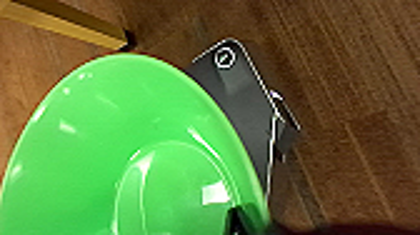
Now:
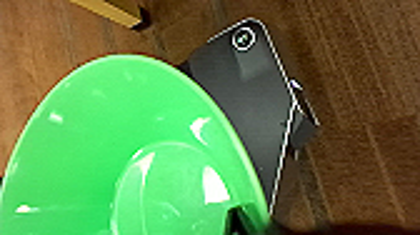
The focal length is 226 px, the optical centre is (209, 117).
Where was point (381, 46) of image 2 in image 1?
[348, 50]
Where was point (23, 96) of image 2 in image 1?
[15, 123]
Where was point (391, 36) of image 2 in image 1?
[356, 41]
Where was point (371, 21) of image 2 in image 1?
[337, 29]
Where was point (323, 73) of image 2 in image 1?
[301, 79]
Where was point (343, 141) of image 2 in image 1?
[326, 139]
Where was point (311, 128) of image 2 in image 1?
[294, 133]
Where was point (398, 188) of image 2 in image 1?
[380, 177]
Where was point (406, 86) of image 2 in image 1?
[374, 85]
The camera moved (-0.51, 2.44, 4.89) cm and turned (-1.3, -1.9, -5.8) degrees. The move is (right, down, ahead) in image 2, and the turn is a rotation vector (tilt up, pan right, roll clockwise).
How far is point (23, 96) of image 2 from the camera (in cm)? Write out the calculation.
In image 1: (15, 123)
Lens distortion: small
Without the rotation = (15, 123) rotated by (1.3, 1.9, 5.8) degrees = (28, 99)
Disparity in x = 28 - 23 = 5 px, too small to triangulate
Depth by eye ~ 162.1 cm
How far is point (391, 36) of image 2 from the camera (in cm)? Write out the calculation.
In image 1: (356, 41)
Lens distortion: small
Without the rotation = (356, 41) rotated by (1.3, 1.9, 5.8) degrees = (376, 50)
Disparity in x = 376 - 391 = -15 px
Pixels from centre = 376 - 209 = 167 px
Depth = (focal length * move right - pixels from centre * move ahead) / disparity = (226 * (-0.51) - 167 * 4.89) / (-15) = (-115.26 - 816.63) / (-15) = -931.89 / (-15) = 62.1 cm
